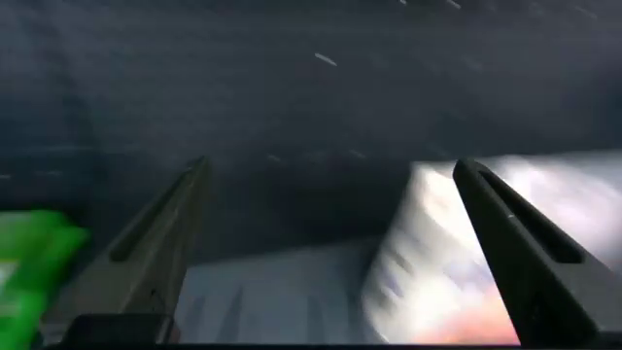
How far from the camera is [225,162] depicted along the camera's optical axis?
0.455 m

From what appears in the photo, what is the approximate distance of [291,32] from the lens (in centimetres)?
37.9

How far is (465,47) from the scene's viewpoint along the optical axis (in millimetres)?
453

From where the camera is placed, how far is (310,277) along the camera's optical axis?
0.329 m

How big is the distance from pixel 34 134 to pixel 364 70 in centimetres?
41.7

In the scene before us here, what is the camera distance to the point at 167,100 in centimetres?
39.0

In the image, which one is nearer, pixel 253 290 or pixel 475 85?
pixel 253 290

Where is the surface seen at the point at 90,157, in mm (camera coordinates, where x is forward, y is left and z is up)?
(408, 281, 30)

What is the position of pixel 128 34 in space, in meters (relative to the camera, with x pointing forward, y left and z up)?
(0.339, 0.193, 0.157)

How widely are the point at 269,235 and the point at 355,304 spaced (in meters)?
0.123

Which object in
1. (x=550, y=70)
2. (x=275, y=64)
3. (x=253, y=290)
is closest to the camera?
(x=253, y=290)

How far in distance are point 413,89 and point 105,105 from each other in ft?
1.336

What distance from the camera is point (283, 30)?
375mm

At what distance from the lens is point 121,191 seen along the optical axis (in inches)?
16.82

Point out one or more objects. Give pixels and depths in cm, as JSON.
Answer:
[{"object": "green packet", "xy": [28, 262], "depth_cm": 26.0}]

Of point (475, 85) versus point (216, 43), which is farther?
point (475, 85)

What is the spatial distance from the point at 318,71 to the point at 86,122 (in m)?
0.292

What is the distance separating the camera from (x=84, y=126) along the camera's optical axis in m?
0.386
